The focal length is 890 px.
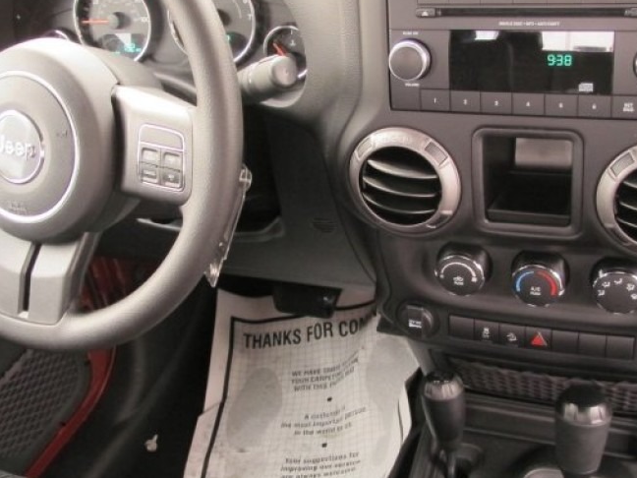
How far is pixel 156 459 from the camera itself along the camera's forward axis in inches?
61.5

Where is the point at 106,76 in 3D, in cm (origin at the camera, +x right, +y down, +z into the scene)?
(-19, -14, 78)

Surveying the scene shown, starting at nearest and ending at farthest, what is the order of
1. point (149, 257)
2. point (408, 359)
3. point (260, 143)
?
point (260, 143) → point (149, 257) → point (408, 359)

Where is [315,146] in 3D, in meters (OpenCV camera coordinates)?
(0.00, -0.11, 1.01)

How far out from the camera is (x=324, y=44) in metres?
0.89

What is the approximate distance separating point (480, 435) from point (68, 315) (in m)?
0.59

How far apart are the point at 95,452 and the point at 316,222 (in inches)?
25.2

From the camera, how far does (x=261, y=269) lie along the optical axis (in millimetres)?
1212

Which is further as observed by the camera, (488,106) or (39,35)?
(39,35)

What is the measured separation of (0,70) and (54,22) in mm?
364

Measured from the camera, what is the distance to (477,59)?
82 centimetres

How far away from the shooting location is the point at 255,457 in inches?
58.8

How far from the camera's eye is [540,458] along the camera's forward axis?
1.10m

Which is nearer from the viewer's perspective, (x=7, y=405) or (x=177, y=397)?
(x=7, y=405)

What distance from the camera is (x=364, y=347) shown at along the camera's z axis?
1.55 meters

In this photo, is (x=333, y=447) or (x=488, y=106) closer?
(x=488, y=106)

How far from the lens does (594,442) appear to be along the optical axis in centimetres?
92

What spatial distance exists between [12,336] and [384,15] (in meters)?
0.46

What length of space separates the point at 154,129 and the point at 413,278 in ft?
1.29

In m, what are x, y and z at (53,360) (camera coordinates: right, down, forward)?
(-0.42, 0.19, 1.40)

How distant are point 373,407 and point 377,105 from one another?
0.73 metres

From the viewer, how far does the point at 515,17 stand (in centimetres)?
79

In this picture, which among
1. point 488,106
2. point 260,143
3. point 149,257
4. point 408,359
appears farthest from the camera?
point 408,359
